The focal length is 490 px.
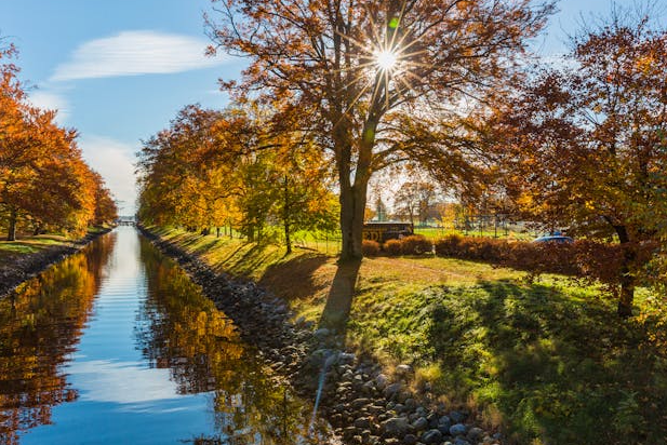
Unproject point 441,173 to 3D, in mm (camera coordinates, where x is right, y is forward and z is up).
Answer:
(4458, 19898, 2027)

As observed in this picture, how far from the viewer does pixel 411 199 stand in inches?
2321

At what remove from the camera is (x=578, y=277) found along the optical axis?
10.3 meters

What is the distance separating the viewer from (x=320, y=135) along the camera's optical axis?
21197 mm

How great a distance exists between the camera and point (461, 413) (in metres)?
8.54

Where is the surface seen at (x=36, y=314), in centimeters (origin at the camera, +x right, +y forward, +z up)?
(-1249, 2102, -389)

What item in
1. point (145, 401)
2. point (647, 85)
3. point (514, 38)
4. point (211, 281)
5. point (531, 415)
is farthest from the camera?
point (211, 281)

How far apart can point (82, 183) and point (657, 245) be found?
135 ft

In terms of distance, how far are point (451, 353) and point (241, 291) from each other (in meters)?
16.2

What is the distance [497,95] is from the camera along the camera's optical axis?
1961cm

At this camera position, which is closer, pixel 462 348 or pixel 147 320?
pixel 462 348

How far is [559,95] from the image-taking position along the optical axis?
10055 millimetres

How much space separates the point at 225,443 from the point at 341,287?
33.1ft

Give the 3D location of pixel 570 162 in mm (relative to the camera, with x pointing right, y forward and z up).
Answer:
(4765, 9627, 1208)

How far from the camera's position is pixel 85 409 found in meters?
10.7

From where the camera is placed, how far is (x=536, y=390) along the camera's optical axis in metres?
8.16

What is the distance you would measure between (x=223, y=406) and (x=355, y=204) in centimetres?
1369

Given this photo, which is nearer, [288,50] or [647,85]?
[647,85]

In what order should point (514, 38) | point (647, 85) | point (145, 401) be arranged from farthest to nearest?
1. point (514, 38)
2. point (145, 401)
3. point (647, 85)

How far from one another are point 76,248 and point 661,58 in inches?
2461

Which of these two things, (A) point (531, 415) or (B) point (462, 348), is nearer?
(A) point (531, 415)

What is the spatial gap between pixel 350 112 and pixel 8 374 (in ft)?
50.0

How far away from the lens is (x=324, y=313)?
1637 cm
